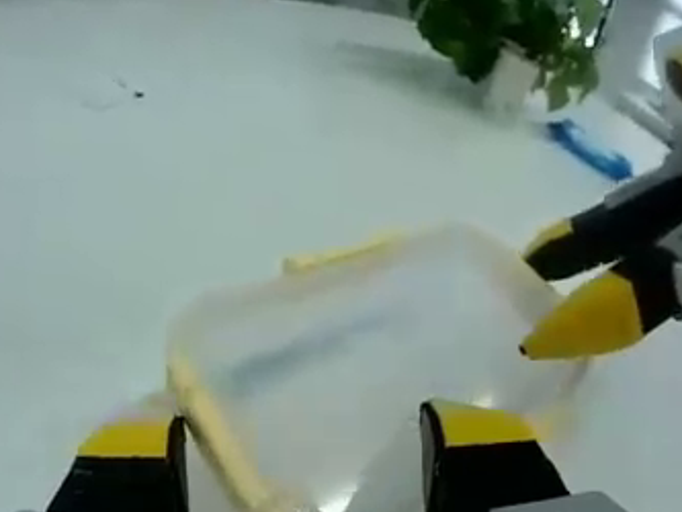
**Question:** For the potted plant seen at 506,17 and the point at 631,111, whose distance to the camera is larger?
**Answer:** the point at 631,111

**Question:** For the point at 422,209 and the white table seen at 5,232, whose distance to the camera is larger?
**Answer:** the point at 422,209

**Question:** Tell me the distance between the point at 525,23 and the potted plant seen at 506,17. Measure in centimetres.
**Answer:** 4.5 centimetres

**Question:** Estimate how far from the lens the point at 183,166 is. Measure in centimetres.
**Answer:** 31.3 centimetres

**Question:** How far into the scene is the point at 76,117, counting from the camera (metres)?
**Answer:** 0.320 metres

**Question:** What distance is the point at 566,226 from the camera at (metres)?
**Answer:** 0.212 metres

